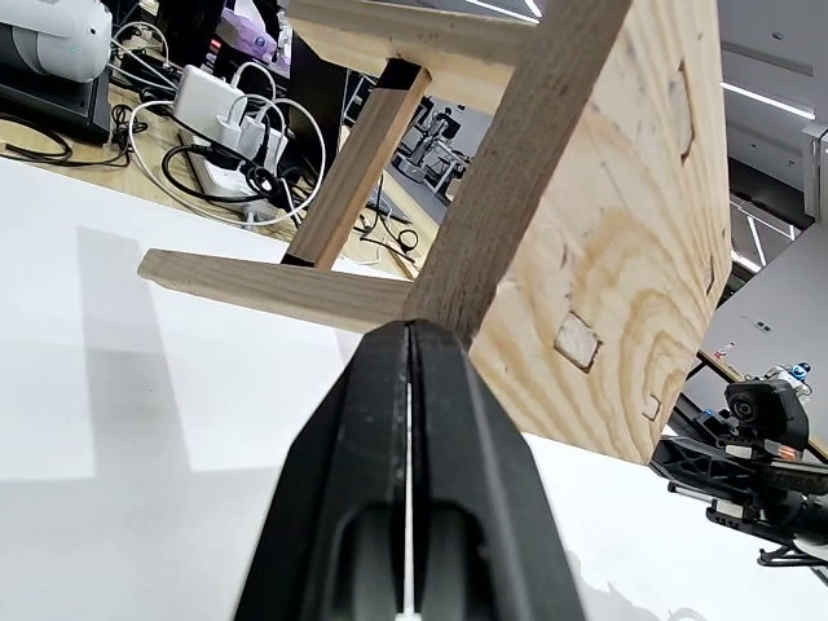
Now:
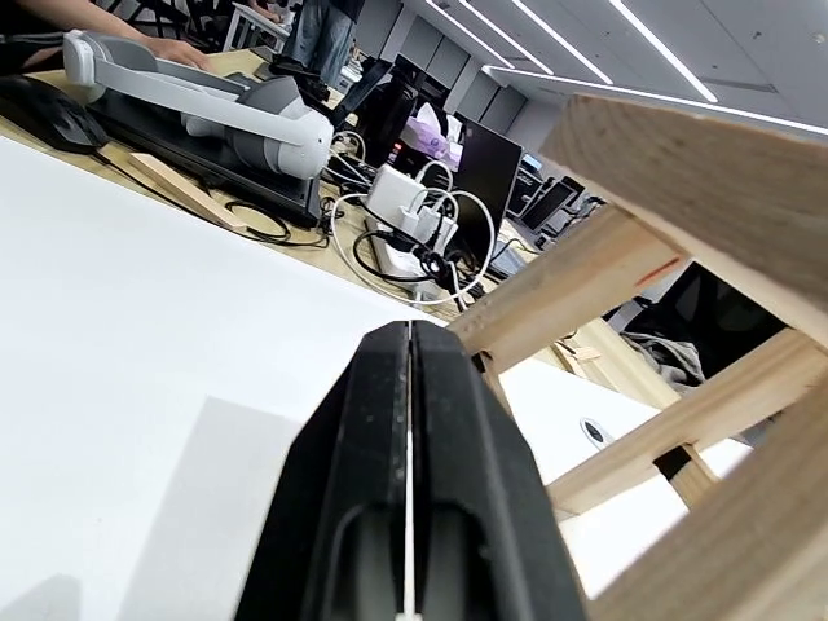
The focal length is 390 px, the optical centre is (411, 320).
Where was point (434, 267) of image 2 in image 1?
[266, 185]
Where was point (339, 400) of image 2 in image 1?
on the gripper
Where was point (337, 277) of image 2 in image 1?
[144, 201]
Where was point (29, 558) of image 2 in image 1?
out of view
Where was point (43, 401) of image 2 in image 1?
out of view
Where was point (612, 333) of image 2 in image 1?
hidden
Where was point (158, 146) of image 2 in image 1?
out of view
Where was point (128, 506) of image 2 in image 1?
out of view
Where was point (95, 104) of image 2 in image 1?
out of view
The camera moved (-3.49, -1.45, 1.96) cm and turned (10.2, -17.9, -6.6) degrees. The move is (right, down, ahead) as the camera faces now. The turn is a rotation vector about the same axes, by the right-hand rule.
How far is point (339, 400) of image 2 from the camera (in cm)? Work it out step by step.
Match in image 1: it moves with the camera, so can't triangulate
Depth by eye ~ 7.0 cm
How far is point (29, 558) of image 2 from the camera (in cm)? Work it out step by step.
Match in image 1: out of view, so can't triangulate
Depth by eye ~ 14.3 cm
